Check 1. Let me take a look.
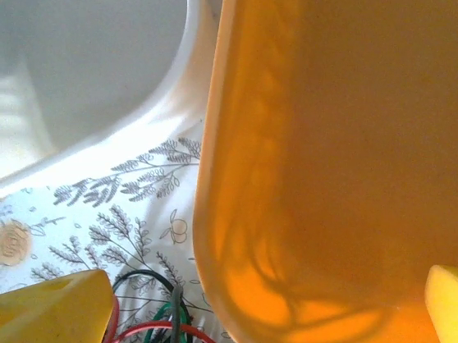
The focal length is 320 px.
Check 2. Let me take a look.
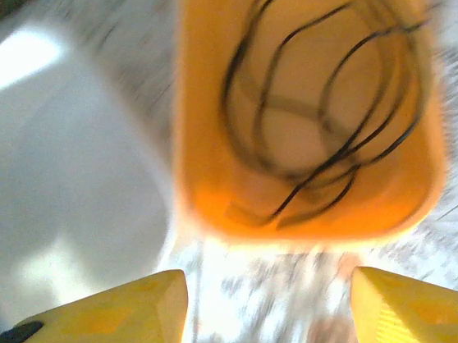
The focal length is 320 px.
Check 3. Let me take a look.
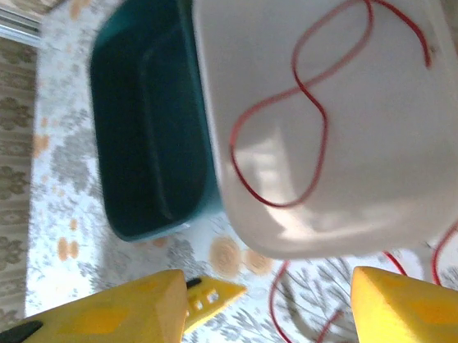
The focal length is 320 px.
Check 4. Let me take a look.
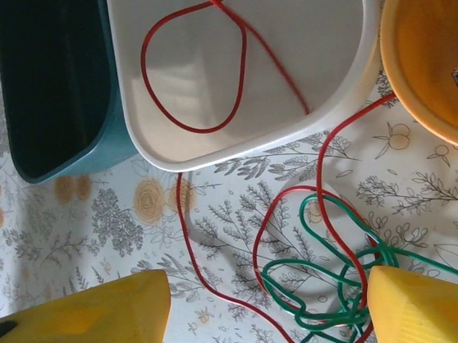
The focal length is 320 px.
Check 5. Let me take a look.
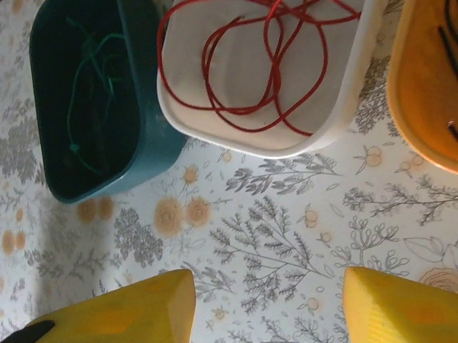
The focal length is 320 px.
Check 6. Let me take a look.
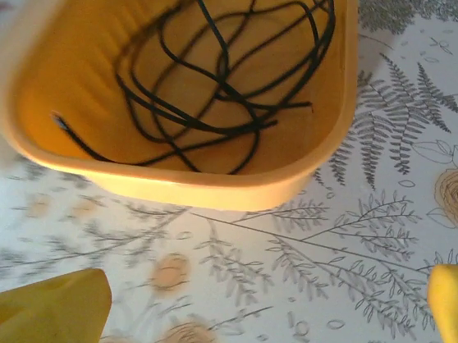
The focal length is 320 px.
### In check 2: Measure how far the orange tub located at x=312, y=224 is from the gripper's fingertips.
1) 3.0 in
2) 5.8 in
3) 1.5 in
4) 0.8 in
2

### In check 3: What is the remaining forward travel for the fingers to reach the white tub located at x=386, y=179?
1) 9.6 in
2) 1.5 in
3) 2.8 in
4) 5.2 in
4

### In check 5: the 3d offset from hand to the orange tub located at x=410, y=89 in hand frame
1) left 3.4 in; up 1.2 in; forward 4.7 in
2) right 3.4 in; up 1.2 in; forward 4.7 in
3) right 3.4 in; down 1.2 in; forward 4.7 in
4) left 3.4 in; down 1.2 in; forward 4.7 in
2

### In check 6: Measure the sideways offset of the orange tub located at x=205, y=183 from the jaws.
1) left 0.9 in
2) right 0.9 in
1

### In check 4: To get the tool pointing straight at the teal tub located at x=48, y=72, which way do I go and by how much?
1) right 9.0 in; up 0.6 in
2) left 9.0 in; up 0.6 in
2

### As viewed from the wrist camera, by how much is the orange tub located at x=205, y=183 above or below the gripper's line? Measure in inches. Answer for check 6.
up 0.5 in

